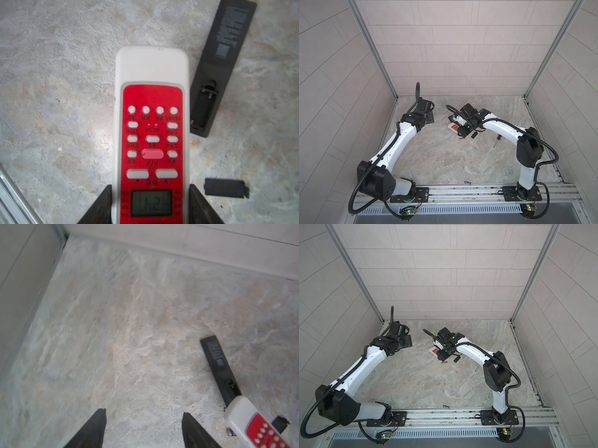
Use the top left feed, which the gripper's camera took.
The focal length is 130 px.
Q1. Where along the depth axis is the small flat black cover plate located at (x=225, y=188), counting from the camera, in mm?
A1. 181 millimeters

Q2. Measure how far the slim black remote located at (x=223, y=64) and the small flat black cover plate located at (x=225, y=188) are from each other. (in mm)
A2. 166 millimeters

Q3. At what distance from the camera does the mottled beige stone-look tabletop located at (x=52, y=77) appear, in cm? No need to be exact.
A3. 23 centimeters

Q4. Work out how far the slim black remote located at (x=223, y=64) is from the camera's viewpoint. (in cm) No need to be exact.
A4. 17 centimeters

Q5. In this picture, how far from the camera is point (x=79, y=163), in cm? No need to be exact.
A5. 22 centimeters

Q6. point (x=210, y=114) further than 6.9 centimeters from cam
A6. Yes

